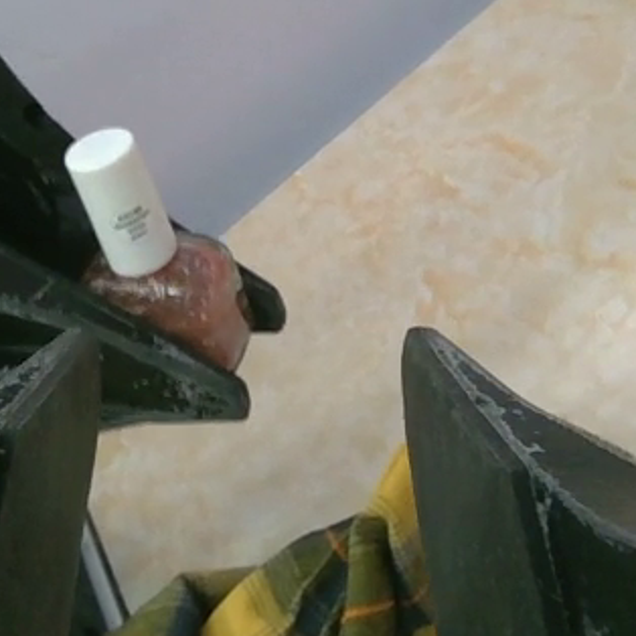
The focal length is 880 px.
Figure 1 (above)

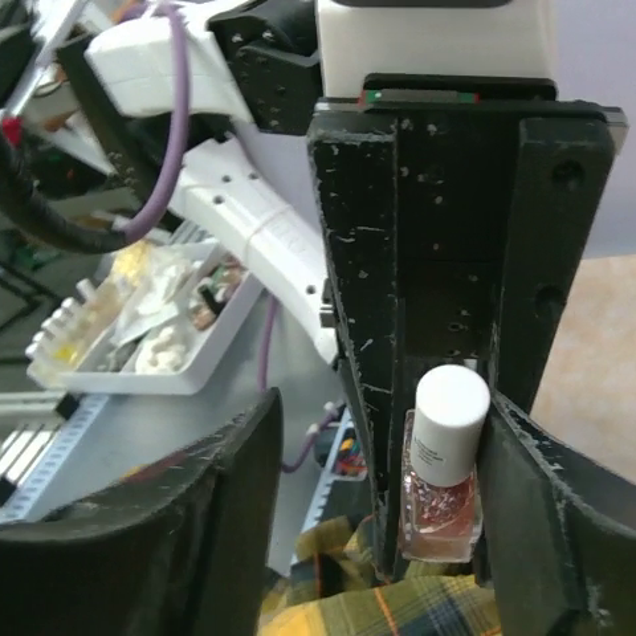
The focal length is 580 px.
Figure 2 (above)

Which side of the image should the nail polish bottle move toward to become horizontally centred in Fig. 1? right
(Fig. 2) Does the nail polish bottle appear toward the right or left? right
